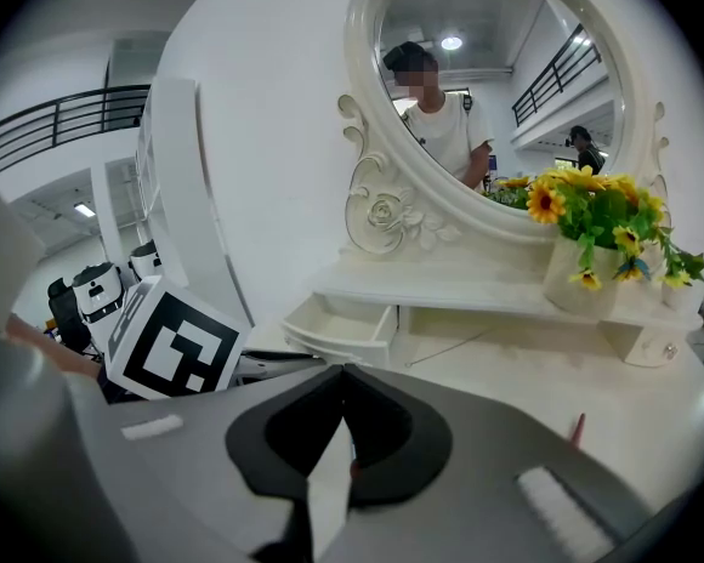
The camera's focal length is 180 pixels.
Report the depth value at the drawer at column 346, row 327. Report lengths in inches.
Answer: approx. 12.2 inches
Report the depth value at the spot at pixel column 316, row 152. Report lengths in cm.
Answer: approx. 40.7 centimetres
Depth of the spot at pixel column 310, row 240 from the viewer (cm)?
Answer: approx. 55.2 centimetres
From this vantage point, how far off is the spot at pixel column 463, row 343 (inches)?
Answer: approx. 10.1 inches
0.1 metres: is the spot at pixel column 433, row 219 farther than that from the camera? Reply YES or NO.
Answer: YES
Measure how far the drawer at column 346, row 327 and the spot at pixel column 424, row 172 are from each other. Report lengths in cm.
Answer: approx. 28.2 centimetres
